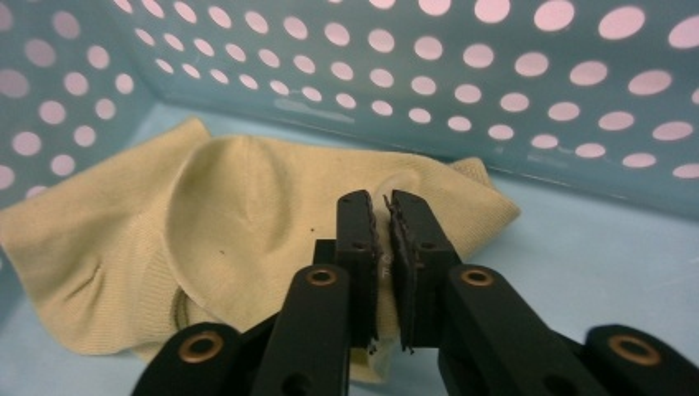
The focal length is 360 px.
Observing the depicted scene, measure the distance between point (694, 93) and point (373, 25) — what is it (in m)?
0.088

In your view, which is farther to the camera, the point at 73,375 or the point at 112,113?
the point at 112,113

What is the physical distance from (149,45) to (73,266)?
0.314 feet

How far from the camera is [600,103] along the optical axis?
0.104 meters

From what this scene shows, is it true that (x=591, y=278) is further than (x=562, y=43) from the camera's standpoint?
Yes

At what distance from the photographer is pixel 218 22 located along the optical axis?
0.426 ft

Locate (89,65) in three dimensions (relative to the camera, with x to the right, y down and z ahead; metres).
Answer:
(-0.107, -0.055, 0.148)

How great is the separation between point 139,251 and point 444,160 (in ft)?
0.409

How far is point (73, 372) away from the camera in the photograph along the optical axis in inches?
5.11

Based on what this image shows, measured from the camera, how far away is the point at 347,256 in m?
0.077

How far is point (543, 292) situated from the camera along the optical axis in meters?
0.124

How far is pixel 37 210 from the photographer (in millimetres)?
126

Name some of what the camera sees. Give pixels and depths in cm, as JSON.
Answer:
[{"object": "yellow sock", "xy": [223, 215], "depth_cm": 12.9}]

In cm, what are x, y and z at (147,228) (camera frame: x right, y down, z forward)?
(-7.5, 1.1, 13.4)

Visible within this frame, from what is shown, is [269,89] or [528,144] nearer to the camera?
[528,144]

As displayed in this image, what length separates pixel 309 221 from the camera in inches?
5.27

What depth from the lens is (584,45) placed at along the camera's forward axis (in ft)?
0.303

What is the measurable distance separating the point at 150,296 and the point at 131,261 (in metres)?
0.023
